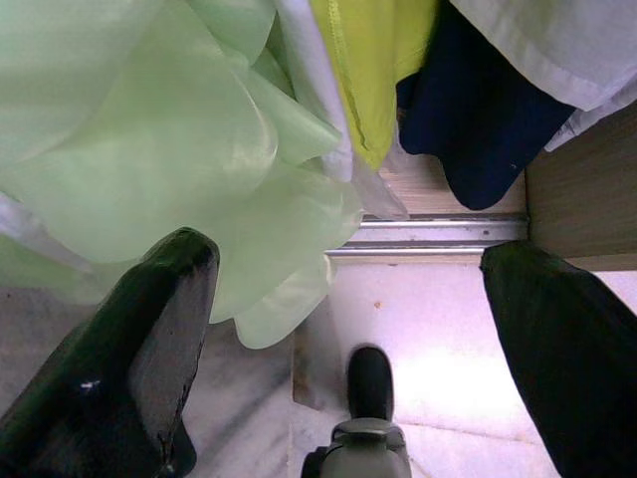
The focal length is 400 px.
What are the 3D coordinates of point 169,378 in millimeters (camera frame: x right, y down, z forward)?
(-27, 26, 72)

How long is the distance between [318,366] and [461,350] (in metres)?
0.23

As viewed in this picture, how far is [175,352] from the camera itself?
74 mm

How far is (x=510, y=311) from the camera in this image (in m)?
0.09

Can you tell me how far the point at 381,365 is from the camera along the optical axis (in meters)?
0.63

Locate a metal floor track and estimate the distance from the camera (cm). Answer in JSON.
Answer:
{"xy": [438, 234], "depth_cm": 57.3}

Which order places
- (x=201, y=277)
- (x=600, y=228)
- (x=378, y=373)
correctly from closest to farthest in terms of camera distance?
1. (x=201, y=277)
2. (x=600, y=228)
3. (x=378, y=373)

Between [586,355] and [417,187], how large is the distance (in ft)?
1.72

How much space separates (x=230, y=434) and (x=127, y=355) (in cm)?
66.4

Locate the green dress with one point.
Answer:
(149, 149)

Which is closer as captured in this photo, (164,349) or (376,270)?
(164,349)

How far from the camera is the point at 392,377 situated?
0.64 meters

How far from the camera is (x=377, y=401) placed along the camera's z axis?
23.82 inches

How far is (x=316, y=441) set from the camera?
25.27 inches

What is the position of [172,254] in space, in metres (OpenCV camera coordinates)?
(-0.029, 0.004, 0.081)

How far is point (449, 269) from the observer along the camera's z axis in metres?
0.64

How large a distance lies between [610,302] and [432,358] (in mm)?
611

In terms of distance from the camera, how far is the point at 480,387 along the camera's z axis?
62.3 cm

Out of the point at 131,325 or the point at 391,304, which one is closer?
the point at 131,325
